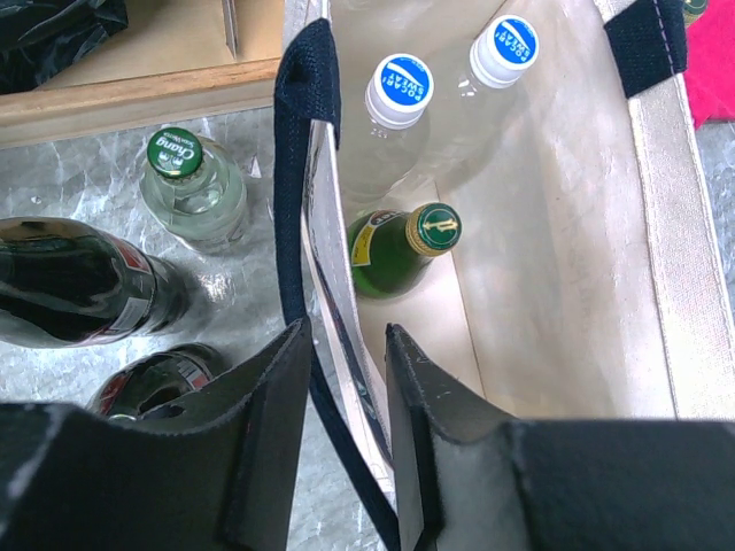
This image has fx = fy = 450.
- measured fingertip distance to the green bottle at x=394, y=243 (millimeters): 124
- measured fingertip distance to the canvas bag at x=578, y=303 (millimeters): 177
